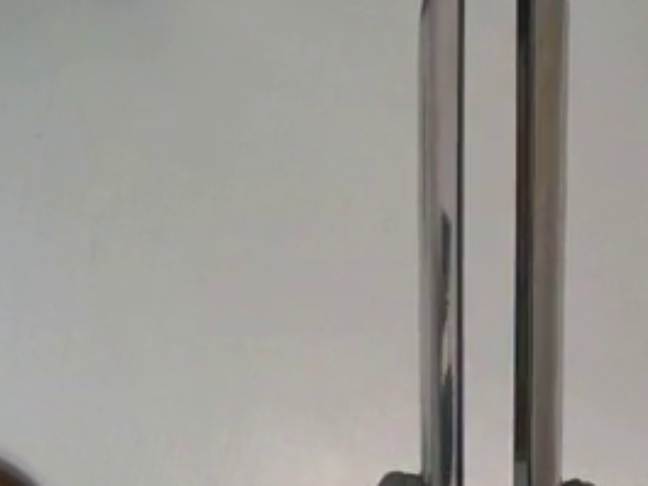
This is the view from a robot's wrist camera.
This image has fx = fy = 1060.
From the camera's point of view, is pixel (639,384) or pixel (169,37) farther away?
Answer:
pixel (169,37)
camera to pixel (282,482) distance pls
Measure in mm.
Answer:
344
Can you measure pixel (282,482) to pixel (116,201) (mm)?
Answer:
105
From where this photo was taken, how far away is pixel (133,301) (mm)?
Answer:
362
